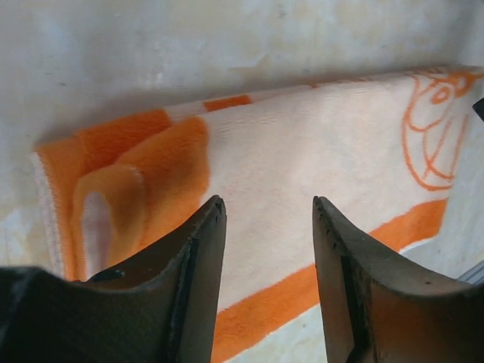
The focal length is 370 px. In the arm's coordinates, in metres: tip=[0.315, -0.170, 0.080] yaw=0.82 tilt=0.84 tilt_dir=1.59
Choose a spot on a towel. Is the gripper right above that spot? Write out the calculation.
Towel: at (354, 141)
Where the gripper would land: (218, 178)
Gap right in the picture ≈ 0.109 m
Gap up in the picture ≈ -0.001 m
Picture right, in the arm's axes = (cos(yaw), sin(yaw)) = (cos(0.82), sin(0.82)) = (0.682, 0.731)
Picture up, in the arm's axes = (-sin(yaw), cos(yaw)) = (-0.731, 0.682)
Move = gap right × picture right + gap up × picture up = 0.109 × (0.682, 0.731) + (-0.001) × (-0.731, 0.682) = (0.075, 0.079) m
Goal = tip + move = (0.315, -0.170) + (0.075, 0.079) = (0.390, -0.091) m
Length of the move = √(0.075² + 0.079²) = 0.109 m
Lined up (within 0.02 m)? 0.109 ≥ 0.02, so no
